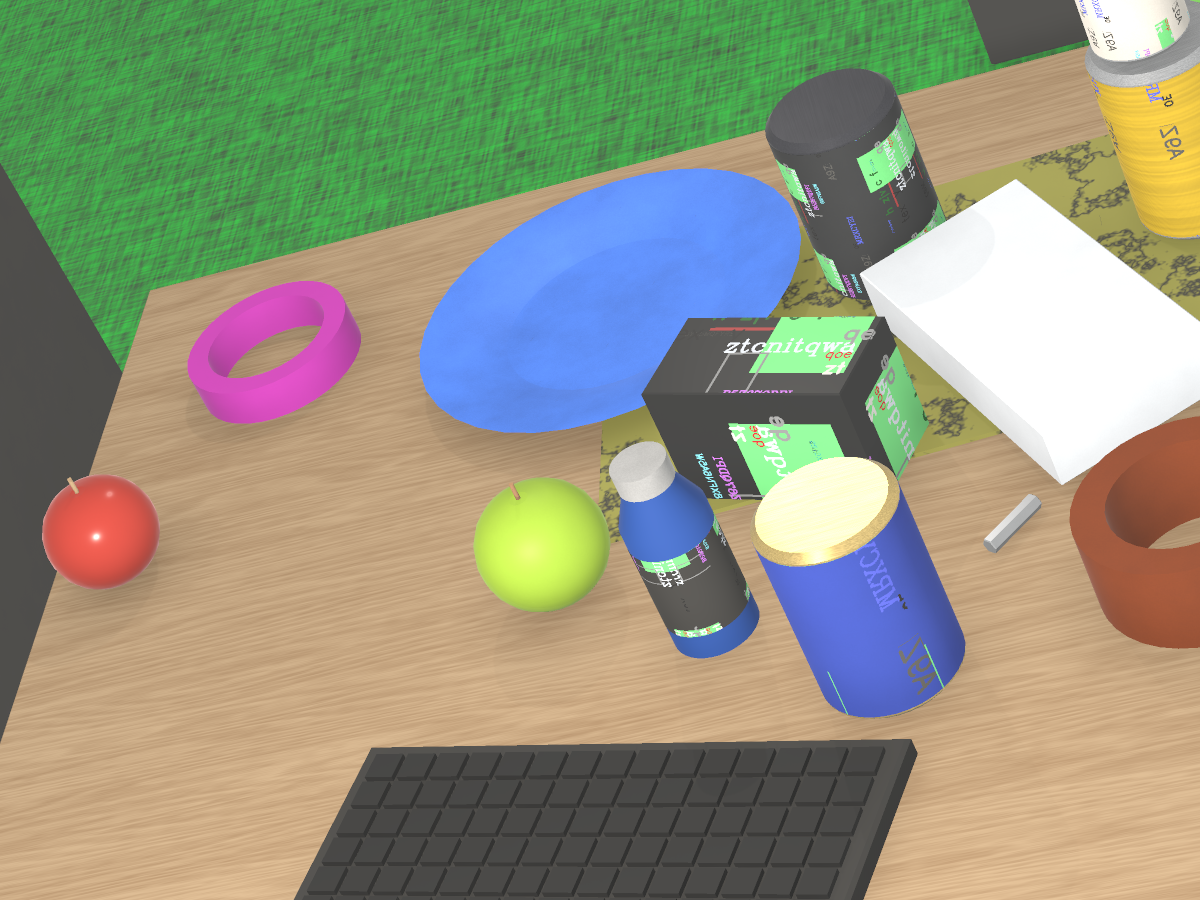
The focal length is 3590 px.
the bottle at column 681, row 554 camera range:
1.77 m
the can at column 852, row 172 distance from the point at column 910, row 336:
0.09 m
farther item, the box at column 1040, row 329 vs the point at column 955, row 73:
the point at column 955, row 73
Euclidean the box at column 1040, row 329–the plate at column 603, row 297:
0.32 m
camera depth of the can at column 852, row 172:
1.93 m
